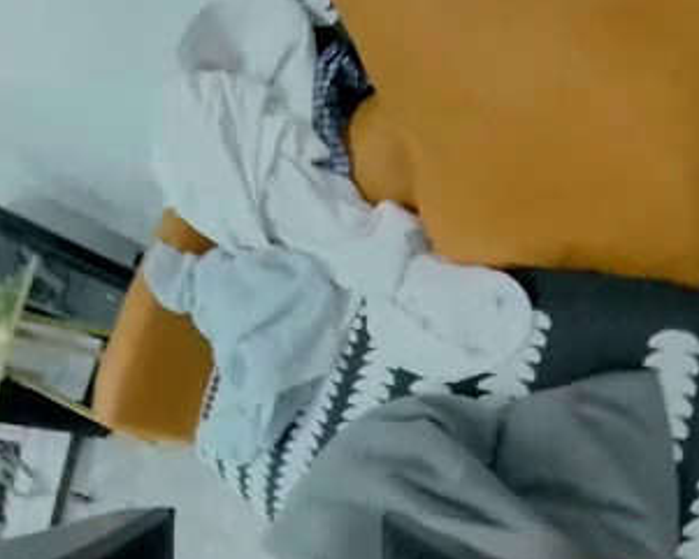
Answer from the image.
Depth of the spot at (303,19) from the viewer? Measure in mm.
The camera is 321 mm from the spot at (303,19).
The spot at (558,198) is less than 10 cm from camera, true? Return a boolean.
false
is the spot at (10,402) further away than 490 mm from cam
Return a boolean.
true
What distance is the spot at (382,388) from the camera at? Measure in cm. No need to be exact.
About 33 cm.
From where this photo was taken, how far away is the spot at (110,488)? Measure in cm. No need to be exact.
Estimated at 123 cm.
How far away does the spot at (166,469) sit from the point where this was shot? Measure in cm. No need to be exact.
Roughly 106 cm.
